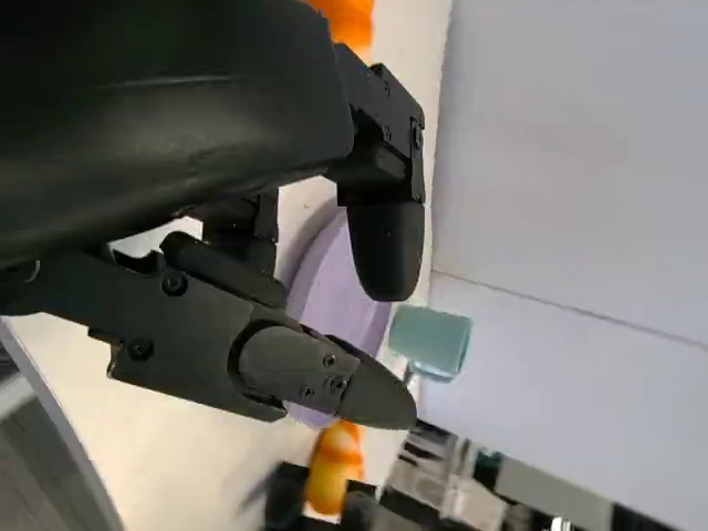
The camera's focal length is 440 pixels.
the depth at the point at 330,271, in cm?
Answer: 36.9 cm
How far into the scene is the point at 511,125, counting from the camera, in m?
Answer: 0.562 m
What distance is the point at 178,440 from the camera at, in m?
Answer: 0.239 m
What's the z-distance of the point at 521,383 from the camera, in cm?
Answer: 76.0 cm
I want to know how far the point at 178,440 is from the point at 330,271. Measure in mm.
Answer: 176 mm
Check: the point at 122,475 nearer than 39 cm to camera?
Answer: yes
